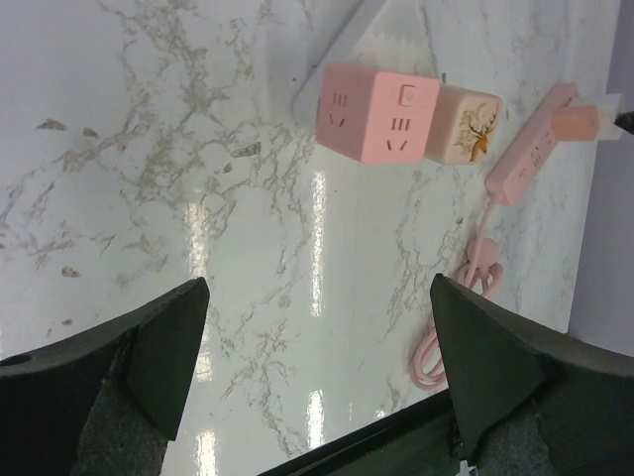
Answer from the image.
(1) I want to know how far the surface at (262, 220) is from the surface at (311, 182). (Unit: inches)
Solution: 2.2 inches
(2) camera to the surface at (262, 220) distance pls
(Unit: inches)
Solution: 12.6 inches
(3) what's the real distance the surface at (324, 299) to the surface at (612, 72)
(Unit: inches)
Solution: 26.2 inches
(4) What's the 3D distance the surface at (615, 98) to the surface at (528, 50)? (Unit: inches)
Solution: 4.7 inches
